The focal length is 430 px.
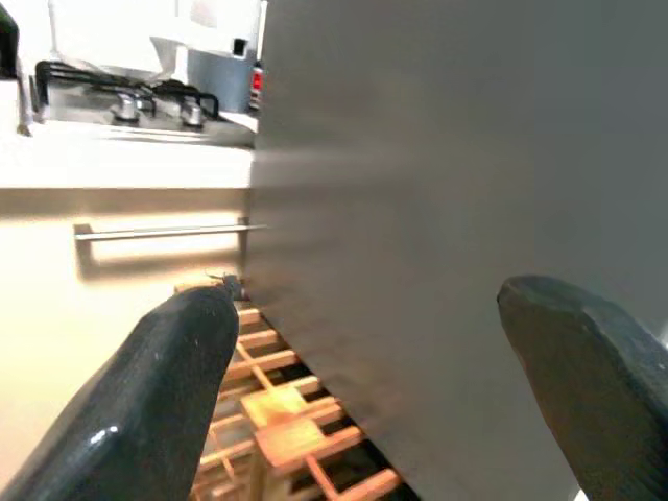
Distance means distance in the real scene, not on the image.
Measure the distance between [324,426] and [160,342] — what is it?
1.063 feet

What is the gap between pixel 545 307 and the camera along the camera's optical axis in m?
0.082

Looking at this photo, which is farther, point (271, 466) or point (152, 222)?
point (152, 222)

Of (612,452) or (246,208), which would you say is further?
(246,208)

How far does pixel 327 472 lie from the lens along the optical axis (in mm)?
321

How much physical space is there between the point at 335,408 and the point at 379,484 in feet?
0.244

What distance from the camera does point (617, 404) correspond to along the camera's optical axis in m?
0.064

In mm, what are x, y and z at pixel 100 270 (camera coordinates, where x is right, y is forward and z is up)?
(-245, 427, -15)

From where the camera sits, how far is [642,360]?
6.3 centimetres

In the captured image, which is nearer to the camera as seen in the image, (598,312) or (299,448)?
(598,312)

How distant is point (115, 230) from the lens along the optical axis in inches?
16.36

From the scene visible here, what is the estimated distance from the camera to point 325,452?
32.6 cm

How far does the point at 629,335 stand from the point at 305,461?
0.295 m

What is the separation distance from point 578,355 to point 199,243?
1.462 feet

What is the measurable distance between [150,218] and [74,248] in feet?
0.243

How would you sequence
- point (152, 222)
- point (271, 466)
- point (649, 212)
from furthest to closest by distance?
point (152, 222), point (271, 466), point (649, 212)

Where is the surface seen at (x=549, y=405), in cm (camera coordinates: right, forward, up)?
(4.1, 8.3, -2.9)

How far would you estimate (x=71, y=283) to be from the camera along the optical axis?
16.38 inches

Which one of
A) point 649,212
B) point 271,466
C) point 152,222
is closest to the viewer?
point 649,212

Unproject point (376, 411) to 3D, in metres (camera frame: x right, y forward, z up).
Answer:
(0.028, 0.342, -0.125)

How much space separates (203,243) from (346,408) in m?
0.239

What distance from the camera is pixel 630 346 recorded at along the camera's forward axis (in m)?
0.066

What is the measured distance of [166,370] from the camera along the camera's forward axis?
65mm
